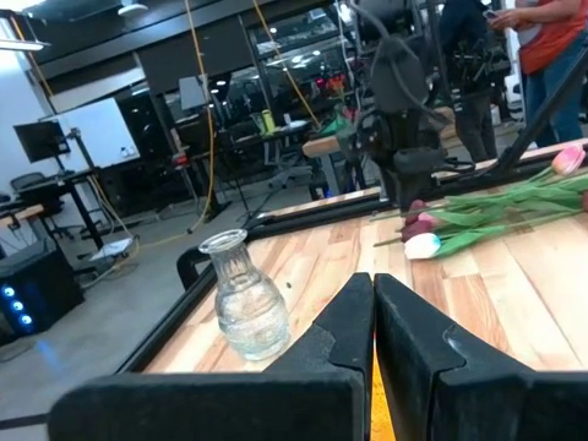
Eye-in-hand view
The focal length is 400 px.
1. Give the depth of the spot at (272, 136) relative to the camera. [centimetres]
444.8 cm
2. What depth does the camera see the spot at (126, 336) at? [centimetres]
264.3 cm
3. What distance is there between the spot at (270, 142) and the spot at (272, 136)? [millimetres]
283 mm
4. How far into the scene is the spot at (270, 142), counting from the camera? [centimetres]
472.7 cm
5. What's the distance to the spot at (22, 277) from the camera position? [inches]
122.9 in
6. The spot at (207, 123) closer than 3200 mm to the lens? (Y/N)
N
